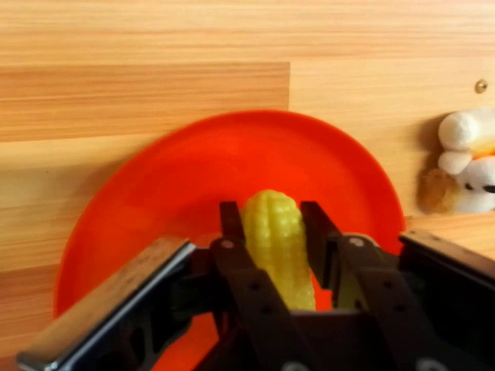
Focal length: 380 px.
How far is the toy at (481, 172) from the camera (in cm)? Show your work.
Physical span ≈ 6.1 cm
Edge pixels: (481, 108), (481, 213)
Apparent span = 213 - 108 = 105 px
Depth = focal length * physical span / apparent span = 380 * 6.1 / 105 = 22.1 cm
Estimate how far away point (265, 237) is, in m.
0.161
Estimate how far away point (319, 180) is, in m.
0.213
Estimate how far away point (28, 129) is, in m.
0.171
